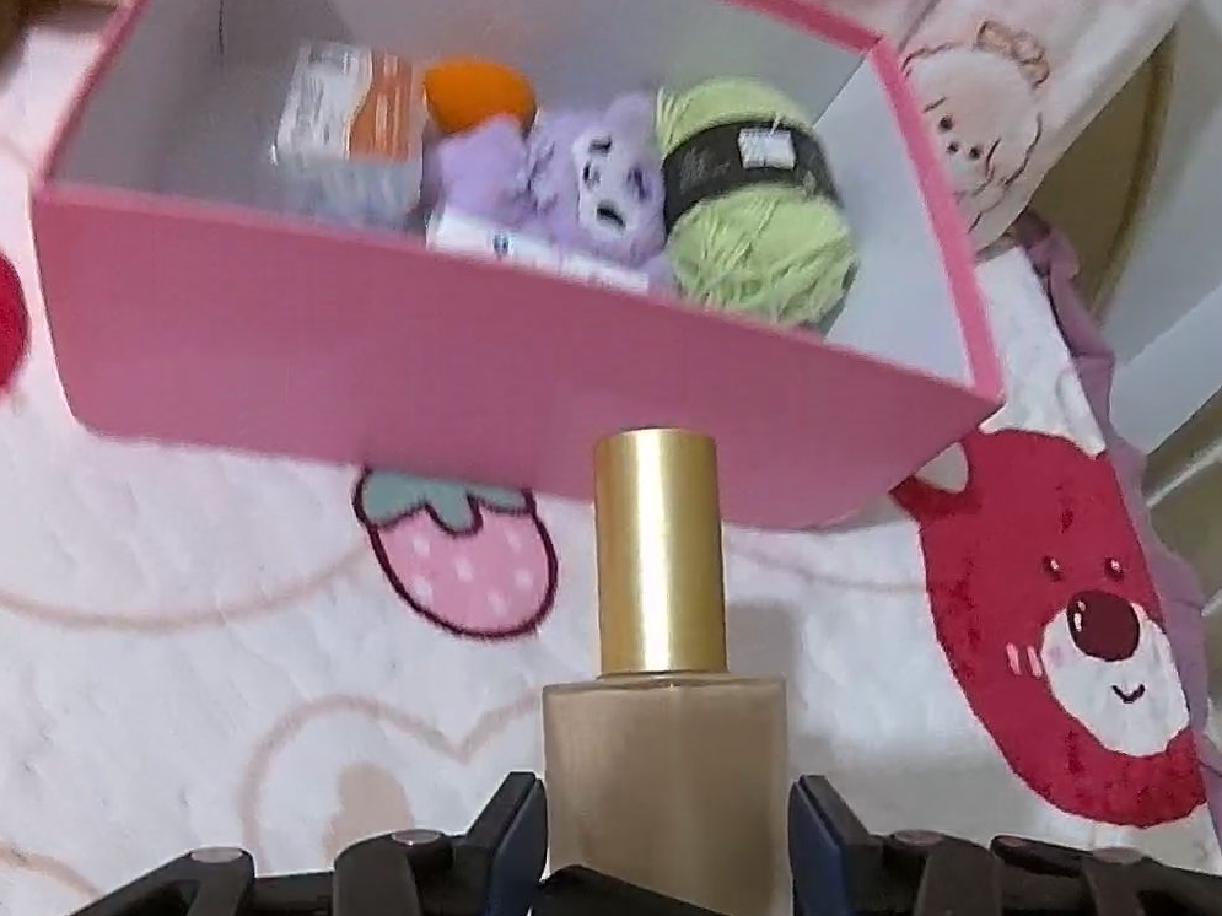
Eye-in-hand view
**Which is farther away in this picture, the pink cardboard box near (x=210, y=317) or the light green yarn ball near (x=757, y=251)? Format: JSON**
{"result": "light green yarn ball"}

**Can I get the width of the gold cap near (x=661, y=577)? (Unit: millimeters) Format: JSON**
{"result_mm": 23}

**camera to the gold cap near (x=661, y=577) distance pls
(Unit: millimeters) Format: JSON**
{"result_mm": 166}

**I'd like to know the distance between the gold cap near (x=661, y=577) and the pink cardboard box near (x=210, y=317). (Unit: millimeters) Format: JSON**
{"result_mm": 142}

